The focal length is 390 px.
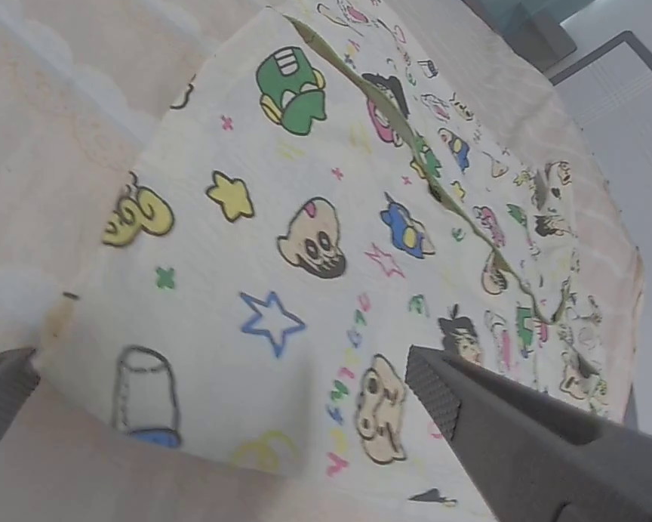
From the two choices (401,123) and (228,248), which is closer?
(228,248)

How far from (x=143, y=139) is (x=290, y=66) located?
0.314ft

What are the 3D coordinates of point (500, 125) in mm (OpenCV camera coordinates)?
(296, -207, 614)

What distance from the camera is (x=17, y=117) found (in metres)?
0.09

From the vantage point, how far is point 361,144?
230mm

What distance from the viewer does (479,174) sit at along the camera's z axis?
0.41 metres

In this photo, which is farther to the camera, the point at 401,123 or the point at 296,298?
the point at 401,123

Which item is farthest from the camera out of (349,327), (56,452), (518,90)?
(518,90)

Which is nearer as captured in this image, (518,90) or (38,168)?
(38,168)

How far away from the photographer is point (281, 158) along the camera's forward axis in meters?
0.18

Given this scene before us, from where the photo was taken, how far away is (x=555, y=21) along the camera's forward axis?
137.3cm

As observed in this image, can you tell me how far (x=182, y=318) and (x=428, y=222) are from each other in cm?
20.8

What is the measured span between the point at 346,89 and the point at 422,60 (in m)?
0.26

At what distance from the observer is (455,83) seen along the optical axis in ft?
1.71

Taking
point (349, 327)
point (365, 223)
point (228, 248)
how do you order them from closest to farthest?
point (228, 248) < point (349, 327) < point (365, 223)

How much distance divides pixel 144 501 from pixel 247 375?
4.9 centimetres

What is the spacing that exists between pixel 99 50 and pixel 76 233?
81 millimetres

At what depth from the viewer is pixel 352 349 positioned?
6.76 inches

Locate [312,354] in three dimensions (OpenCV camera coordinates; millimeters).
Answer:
(-4, 35, 151)

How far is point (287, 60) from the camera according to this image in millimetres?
184

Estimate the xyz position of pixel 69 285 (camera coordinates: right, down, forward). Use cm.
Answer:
(-7.2, 1.0, 9.8)

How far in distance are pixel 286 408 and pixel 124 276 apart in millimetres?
73

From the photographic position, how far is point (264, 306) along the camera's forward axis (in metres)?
0.14
